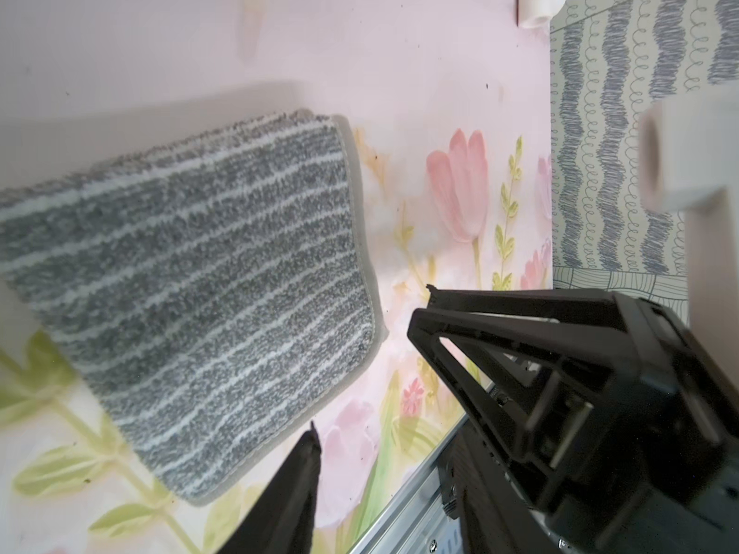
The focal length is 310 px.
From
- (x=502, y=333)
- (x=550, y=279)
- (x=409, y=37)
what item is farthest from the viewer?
(x=550, y=279)

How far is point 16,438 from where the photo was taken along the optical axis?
0.114m

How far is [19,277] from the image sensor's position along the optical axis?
100 millimetres

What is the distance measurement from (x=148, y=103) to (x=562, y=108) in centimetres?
54.3

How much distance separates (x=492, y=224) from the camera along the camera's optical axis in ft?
1.070

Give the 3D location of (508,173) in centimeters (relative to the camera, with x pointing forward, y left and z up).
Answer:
(34.3, -15.7, 11.0)

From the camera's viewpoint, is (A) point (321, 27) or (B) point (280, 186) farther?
(A) point (321, 27)

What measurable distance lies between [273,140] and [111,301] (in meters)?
0.086

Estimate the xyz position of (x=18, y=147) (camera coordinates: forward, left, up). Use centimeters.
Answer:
(10.7, 11.2, 3.9)

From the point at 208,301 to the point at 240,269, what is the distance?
0.018m

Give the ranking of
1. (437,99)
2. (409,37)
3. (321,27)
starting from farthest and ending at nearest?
1. (437,99)
2. (409,37)
3. (321,27)

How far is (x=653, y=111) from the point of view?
0.333 ft

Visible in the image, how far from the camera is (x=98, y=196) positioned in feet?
0.350

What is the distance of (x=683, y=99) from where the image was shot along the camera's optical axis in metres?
0.096

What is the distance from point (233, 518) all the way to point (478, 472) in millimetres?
150

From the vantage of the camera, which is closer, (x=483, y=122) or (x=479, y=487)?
(x=479, y=487)

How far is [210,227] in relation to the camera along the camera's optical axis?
131 mm

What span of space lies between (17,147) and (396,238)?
18.0 centimetres

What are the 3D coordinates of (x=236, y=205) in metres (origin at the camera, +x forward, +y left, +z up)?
(0.137, 0.056, 0.029)

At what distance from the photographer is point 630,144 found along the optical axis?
16.33 inches

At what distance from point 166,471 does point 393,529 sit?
0.195 m

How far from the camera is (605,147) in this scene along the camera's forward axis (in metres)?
0.437

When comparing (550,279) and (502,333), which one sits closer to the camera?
(502,333)
